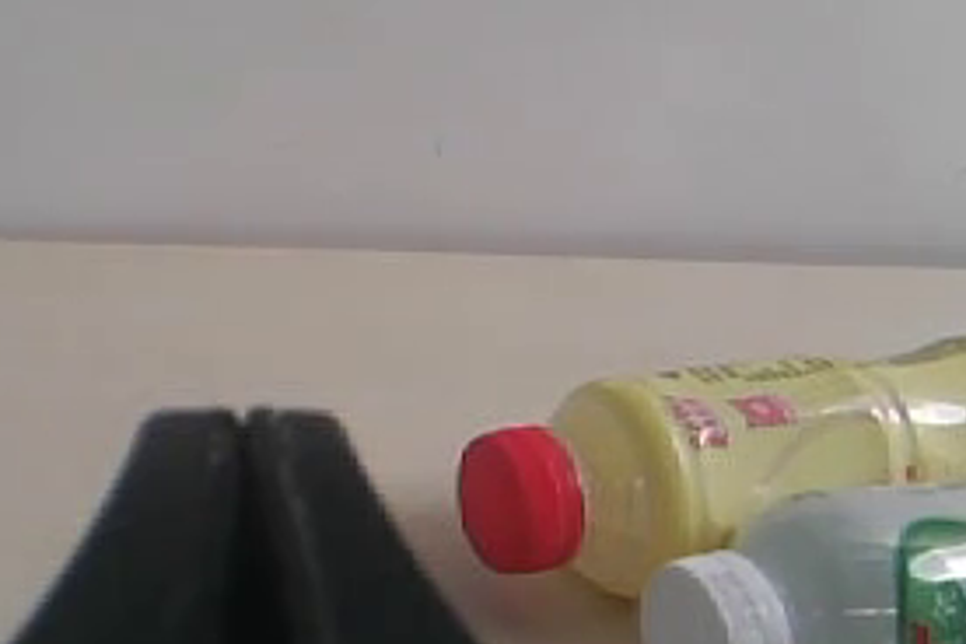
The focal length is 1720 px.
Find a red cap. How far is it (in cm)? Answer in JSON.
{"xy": [519, 498], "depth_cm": 49.1}
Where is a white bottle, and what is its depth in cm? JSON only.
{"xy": [862, 614], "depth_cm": 43.6}
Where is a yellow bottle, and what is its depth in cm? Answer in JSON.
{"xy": [645, 474], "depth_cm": 48.9}
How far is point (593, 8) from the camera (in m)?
0.725
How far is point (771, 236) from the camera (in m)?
0.779
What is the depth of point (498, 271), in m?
0.724
